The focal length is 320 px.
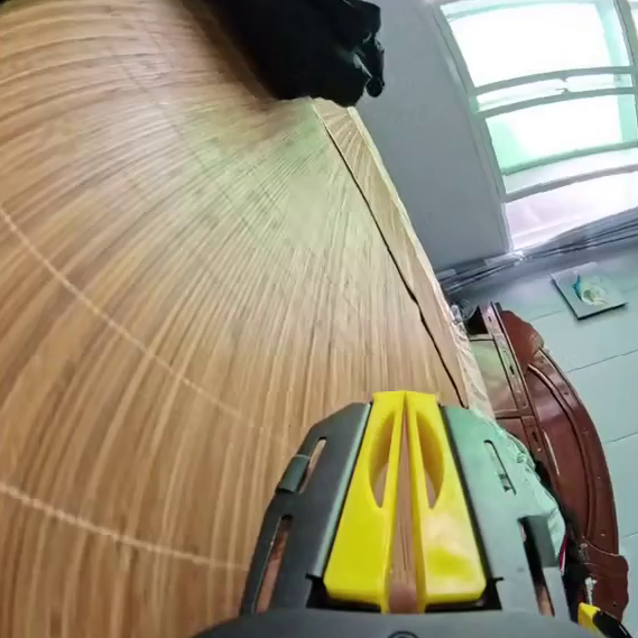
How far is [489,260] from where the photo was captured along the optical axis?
2.587 m

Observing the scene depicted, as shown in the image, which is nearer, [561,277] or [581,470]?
[581,470]

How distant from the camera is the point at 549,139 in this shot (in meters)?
1.977

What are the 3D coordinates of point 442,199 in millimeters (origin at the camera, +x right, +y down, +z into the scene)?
(908, -988, 2332)

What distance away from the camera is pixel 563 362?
6.072ft

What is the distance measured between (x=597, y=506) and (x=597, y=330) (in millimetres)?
1439

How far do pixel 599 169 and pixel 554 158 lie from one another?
1.631 ft

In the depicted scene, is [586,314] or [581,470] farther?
[586,314]

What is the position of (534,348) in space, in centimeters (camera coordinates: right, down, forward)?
(159.4, 15.1, 199.6)

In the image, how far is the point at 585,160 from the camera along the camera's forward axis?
1992 millimetres

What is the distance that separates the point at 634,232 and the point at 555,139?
1.223 meters

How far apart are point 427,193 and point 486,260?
0.844 meters

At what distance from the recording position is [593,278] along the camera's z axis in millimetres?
2166

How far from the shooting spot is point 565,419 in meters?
1.496

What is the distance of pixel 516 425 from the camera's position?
59.38 inches

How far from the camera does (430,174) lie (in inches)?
87.30

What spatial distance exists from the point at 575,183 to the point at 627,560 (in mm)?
2983

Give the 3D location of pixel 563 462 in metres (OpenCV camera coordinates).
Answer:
(1.404, 0.781, 1.315)

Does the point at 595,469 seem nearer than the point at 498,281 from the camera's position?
Yes

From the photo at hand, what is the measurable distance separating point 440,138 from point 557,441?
2230 mm

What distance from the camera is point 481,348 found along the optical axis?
204.8 centimetres
